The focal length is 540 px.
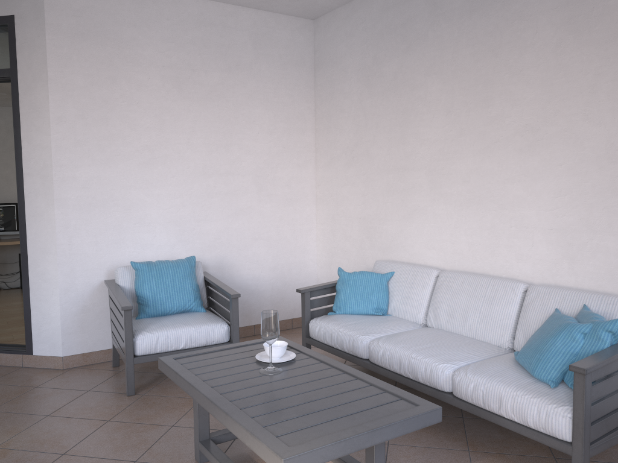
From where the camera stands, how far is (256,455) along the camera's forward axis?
8.73 feet

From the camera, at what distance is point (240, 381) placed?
7.82ft

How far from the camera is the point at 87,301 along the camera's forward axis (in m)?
4.06

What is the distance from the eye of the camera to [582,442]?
85.0 inches

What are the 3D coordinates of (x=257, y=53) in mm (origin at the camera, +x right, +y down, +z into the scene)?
(-455, -1572, 4716)

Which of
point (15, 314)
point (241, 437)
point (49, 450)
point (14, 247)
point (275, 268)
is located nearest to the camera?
point (241, 437)

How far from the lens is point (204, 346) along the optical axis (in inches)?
145

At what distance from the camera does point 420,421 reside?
6.56 feet

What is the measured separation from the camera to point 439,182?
3.81m

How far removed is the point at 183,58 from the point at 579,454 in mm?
3829

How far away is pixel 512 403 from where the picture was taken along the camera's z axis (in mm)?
2427

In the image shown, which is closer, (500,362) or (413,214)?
(500,362)

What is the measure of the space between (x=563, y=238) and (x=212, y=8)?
328cm

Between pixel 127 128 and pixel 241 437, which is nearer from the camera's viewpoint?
pixel 241 437

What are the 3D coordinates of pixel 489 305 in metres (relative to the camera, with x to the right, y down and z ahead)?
(1.07, 0.44, 3.18)

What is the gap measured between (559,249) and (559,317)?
585mm

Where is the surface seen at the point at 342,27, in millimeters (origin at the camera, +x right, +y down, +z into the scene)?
(291, -1774, 4648)

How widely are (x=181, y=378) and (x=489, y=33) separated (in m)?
2.75

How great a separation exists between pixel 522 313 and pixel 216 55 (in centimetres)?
316

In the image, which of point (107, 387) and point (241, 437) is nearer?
point (241, 437)

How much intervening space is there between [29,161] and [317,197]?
8.03 ft

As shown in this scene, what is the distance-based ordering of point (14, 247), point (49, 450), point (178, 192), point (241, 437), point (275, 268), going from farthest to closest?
1. point (14, 247)
2. point (275, 268)
3. point (178, 192)
4. point (49, 450)
5. point (241, 437)

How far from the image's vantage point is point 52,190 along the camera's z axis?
389cm
